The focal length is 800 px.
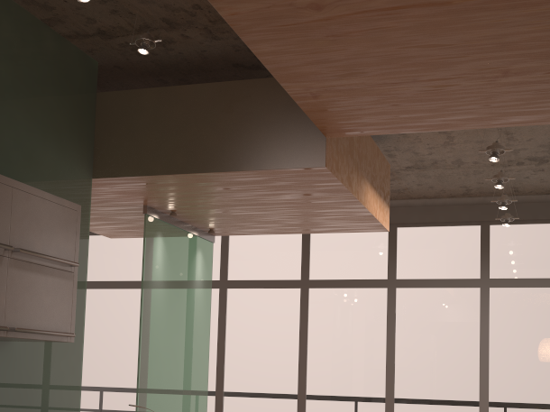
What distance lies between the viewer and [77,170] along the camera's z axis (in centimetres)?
508

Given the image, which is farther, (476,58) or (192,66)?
(192,66)

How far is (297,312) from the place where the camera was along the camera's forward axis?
9.19 metres

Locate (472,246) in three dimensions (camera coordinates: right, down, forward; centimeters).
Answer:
(217, 45, 873)

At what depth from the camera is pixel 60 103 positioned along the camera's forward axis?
16.2 feet

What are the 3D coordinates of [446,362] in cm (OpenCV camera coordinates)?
(188, 171, 854)

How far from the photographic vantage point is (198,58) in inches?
207

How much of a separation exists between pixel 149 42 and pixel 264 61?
0.67 m

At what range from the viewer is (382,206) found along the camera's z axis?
21.3 feet

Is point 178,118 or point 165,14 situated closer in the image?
point 165,14

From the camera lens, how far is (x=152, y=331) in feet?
19.7

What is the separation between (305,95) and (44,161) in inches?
65.5

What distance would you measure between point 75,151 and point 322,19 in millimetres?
2348

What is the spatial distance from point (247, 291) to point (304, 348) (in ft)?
3.23

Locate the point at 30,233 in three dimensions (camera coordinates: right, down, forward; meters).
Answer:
(-1.20, 0.13, 3.92)

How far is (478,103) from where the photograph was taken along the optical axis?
13.5ft

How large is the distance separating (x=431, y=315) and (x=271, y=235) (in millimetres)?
2114

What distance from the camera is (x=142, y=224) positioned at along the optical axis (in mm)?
6808

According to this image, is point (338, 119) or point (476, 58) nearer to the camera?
point (476, 58)

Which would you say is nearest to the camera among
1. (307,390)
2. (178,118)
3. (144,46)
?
(144,46)

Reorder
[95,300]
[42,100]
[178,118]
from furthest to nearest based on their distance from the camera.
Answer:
1. [95,300]
2. [178,118]
3. [42,100]

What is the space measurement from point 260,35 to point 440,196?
229 inches

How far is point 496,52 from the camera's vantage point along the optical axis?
11.5 ft
